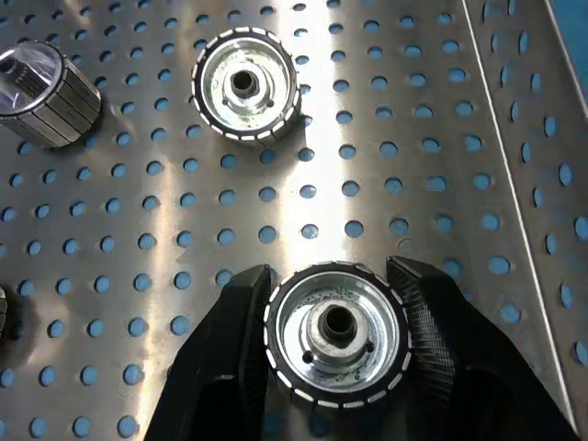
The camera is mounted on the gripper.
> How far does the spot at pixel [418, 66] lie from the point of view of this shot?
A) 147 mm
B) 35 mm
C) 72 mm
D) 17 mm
A
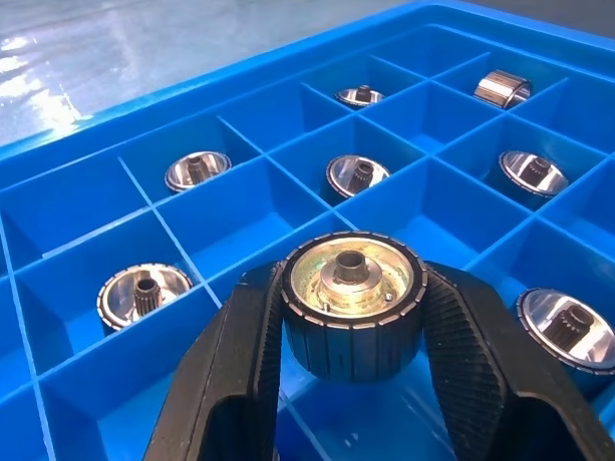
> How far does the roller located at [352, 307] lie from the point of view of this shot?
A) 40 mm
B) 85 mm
B
